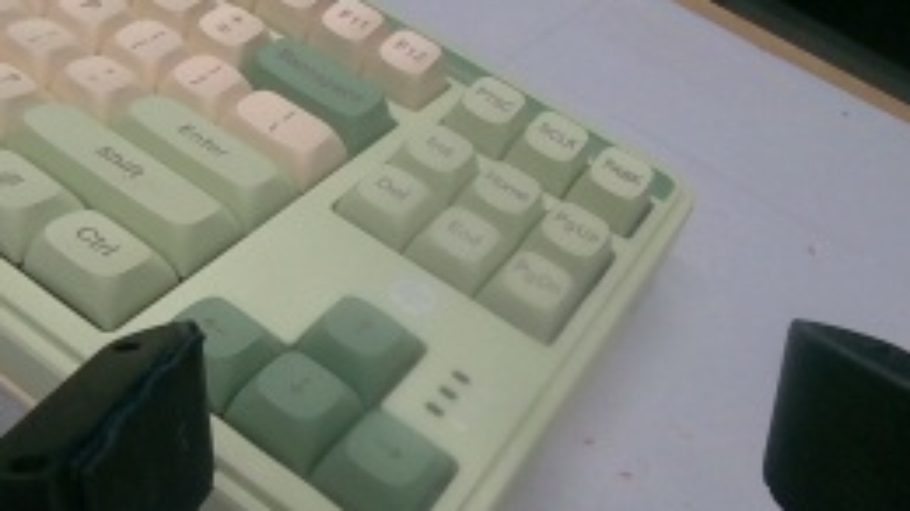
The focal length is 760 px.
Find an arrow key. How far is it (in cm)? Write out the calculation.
Position in the image: (302, 386)
Opposite edges: (256, 374), (331, 443)
Size in pixels = sqrt((331 - 256)^2 + (443 - 374)^2) = 102 px
True size: about 1.7 cm
Distance = focal length * true size / size in pixels = 760 * 1.7 / 102 = 12.7 cm
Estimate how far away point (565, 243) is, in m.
0.172
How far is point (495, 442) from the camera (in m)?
0.143
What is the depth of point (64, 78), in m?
0.169
